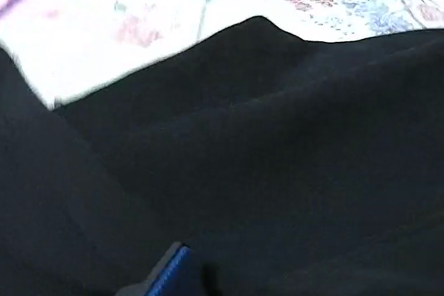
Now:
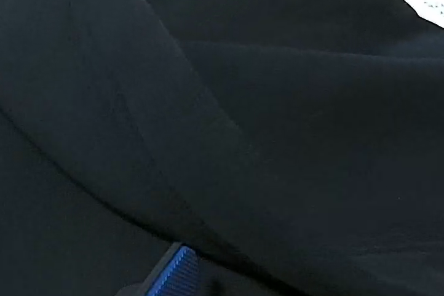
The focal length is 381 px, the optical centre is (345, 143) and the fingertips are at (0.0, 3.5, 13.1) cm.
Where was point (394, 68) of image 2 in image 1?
[291, 99]
